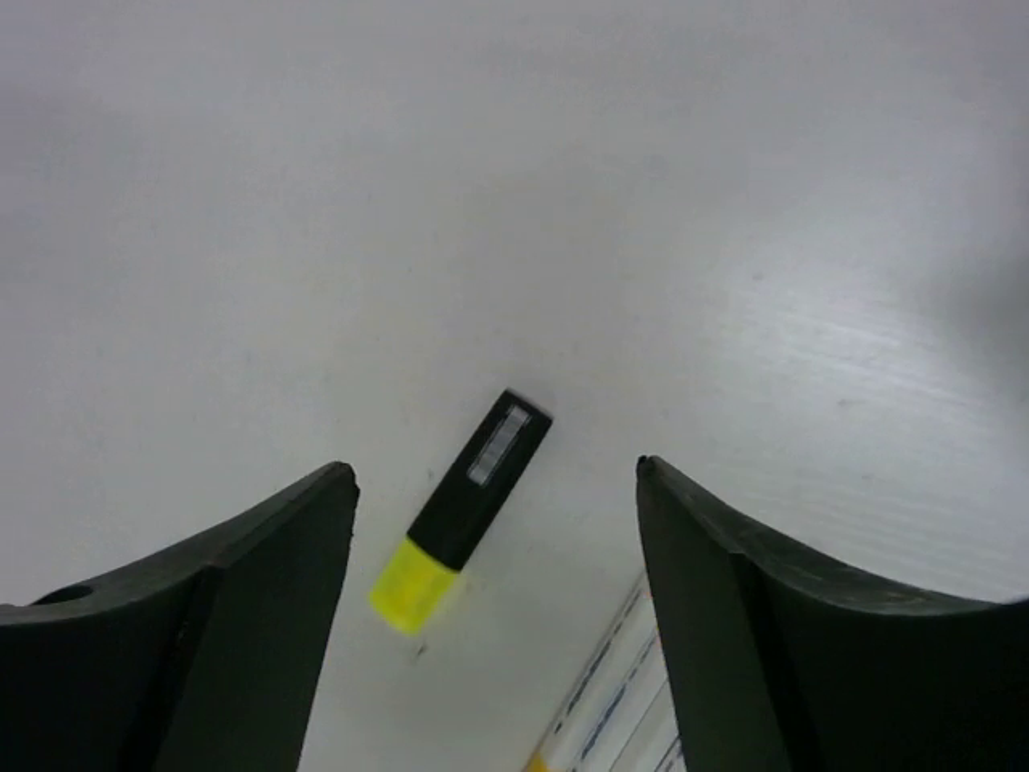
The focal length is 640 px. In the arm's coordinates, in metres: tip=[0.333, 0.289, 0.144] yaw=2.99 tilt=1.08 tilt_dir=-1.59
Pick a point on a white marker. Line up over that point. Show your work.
White marker: at (634, 626)
Going straight down, the gripper lands at: (575, 489)
Offset right in the picture ≈ 0.021 m
Offset up in the picture ≈ -0.051 m
Picture right, in the arm's axes = (cos(yaw), sin(yaw)) = (cos(2.99), sin(2.99)) = (-0.989, 0.151)
Picture up, in the arm's axes = (-sin(yaw), cos(yaw)) = (-0.151, -0.989)
Move = offset right · picture right + offset up · picture up = 0.021 · (-0.989, 0.151) + (-0.051) · (-0.151, -0.989) = (-0.013, 0.054) m
New position = tip + move = (0.333, 0.289) + (-0.013, 0.054) = (0.320, 0.343) m
Length of the move = √((-0.013)² + 0.054²) = 0.056 m
Already lined up (within 0.02 m)? 0.056 ≥ 0.02, so no
